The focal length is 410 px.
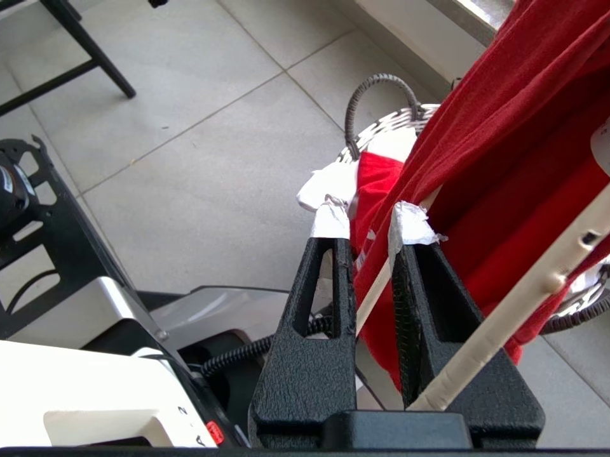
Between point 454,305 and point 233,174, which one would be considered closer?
point 454,305

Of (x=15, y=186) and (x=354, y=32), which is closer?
(x=15, y=186)

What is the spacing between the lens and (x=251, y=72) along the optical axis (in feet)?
3.810

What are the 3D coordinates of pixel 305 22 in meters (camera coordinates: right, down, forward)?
(0.005, -0.608, 1.210)

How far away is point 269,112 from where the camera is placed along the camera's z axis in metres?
1.097

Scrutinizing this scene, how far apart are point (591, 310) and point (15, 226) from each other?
604 millimetres

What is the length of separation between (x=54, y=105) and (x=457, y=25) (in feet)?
3.598

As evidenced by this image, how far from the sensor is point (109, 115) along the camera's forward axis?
46.03 inches

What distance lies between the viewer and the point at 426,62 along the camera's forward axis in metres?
0.992

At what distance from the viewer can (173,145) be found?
1.098 metres

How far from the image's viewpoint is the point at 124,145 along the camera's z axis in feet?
3.679

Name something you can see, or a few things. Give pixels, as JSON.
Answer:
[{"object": "garment", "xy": [517, 158]}, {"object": "basket", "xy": [384, 120]}]

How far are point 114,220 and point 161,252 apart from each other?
16.0 centimetres

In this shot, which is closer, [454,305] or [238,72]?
[454,305]

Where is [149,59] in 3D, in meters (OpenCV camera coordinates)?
(-0.452, -0.496, 1.234)

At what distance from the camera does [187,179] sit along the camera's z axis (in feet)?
3.439

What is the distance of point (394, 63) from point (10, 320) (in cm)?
101.8

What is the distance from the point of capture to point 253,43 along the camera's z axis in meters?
1.205
